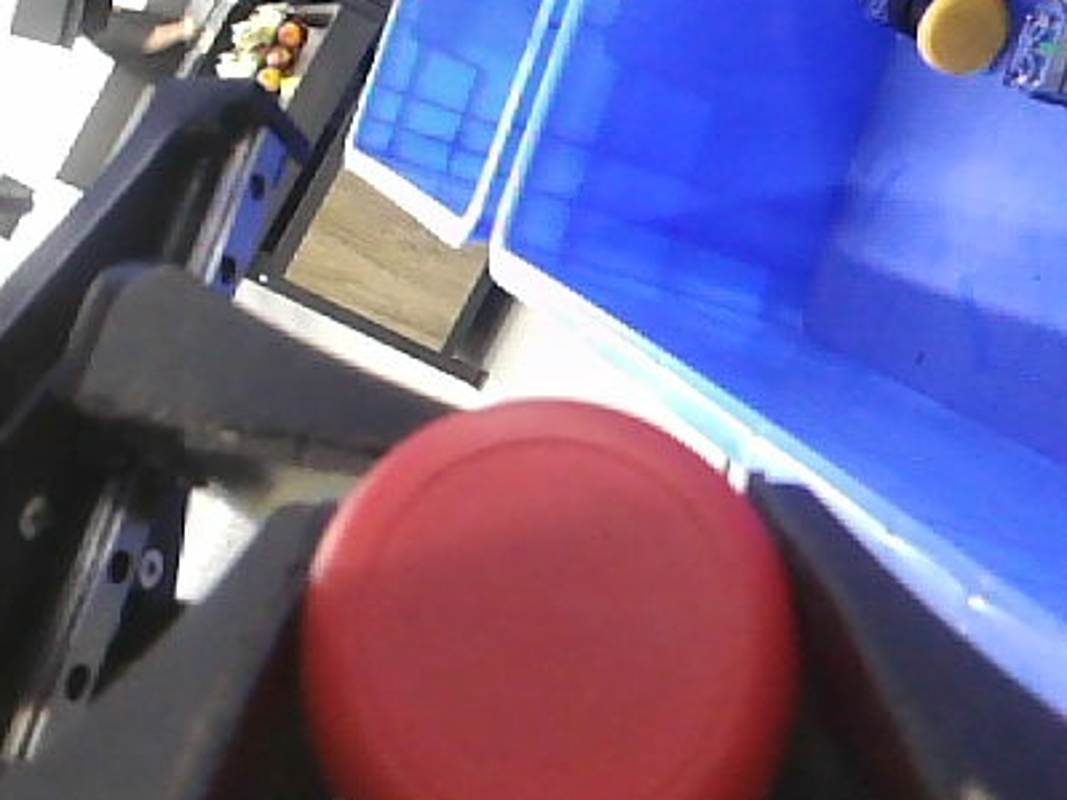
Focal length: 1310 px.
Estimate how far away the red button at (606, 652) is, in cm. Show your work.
Actual span ≈ 3.5 cm
Edges: (303, 652), (798, 652)
Apparent span = 798 - 303 = 495 px
Depth = focal length × actual span / apparent span = 1310 × 3.5 / 495 = 9.3 cm
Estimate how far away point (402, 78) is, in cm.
99.7
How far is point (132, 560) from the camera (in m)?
0.18
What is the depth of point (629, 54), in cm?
60.1
